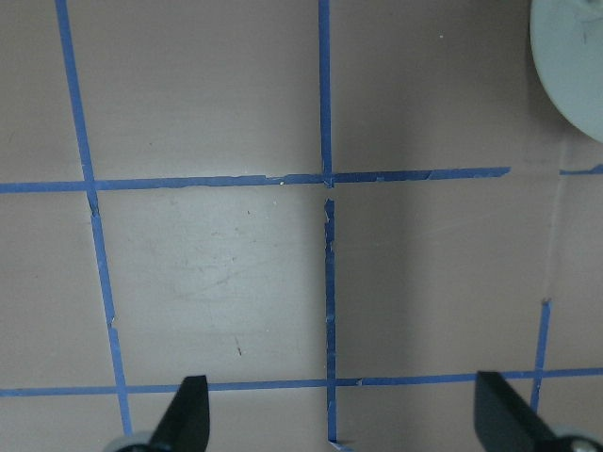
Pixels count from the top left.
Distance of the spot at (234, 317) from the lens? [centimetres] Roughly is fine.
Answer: 48 cm.
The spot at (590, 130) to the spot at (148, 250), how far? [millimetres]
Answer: 445 mm.
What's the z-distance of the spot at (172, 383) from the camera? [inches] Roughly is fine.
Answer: 20 in.
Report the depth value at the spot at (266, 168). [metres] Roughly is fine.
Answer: 0.44 m.
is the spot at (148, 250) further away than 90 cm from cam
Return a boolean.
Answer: False
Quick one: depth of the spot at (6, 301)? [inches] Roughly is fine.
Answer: 19 in.
